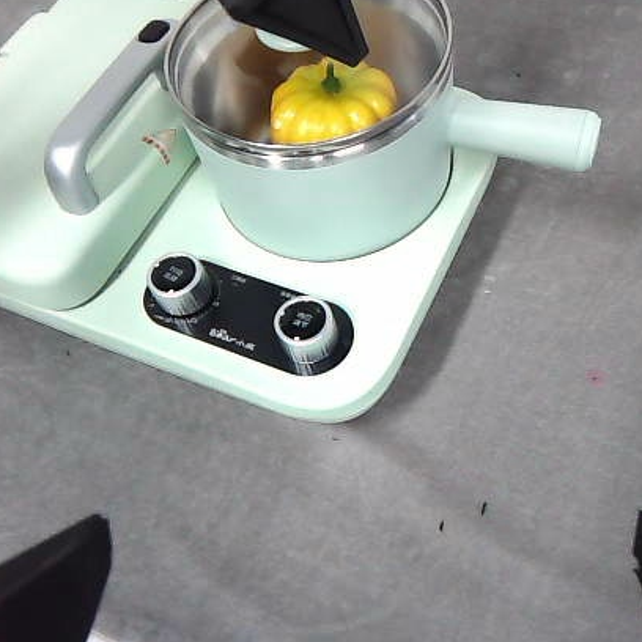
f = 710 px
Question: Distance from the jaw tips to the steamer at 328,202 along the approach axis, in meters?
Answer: About 0.287m

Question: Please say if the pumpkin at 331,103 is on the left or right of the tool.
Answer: Left

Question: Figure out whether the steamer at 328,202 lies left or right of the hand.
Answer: Left

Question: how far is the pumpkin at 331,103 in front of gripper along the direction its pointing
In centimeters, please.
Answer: About 34.4cm

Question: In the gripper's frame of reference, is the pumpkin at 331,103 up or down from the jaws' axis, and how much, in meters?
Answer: Up 0.065m

